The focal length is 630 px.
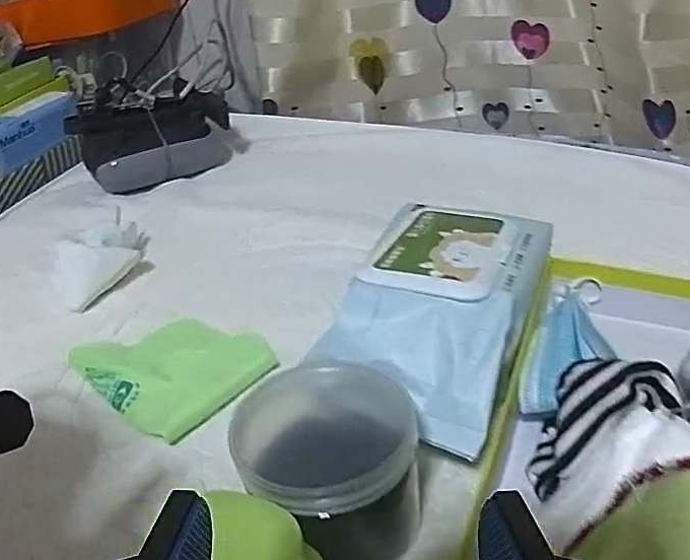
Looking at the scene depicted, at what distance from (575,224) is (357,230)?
0.16 meters

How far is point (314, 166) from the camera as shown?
574 mm

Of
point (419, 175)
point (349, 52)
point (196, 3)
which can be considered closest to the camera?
point (419, 175)

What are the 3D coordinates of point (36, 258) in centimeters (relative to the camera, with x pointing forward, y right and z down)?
(49.4, -26.6, -2.4)

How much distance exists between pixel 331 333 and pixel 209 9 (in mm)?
801

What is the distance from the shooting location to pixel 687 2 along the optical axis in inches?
23.11

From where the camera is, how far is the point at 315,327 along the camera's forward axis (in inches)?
14.53

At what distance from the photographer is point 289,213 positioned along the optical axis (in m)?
0.50

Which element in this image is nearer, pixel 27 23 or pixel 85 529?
pixel 85 529

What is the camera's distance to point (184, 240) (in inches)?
18.89

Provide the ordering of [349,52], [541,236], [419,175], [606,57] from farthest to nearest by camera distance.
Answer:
[349,52] → [606,57] → [419,175] → [541,236]

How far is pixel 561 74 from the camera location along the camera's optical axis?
72.1 centimetres

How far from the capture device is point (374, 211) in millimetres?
487

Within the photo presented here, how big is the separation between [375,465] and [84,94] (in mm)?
864

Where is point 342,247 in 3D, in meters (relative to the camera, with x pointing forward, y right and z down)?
(0.446, -0.002, -0.024)

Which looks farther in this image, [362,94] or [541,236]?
[362,94]

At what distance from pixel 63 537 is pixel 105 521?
2.2cm

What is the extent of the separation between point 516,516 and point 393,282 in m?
0.18

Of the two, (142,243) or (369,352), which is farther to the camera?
(142,243)

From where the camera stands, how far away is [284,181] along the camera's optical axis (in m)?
0.55

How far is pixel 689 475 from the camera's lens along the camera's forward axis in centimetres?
16.0

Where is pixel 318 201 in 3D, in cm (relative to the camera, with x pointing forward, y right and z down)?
(51.3, -2.2, -6.5)

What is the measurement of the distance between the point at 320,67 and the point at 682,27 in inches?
17.46
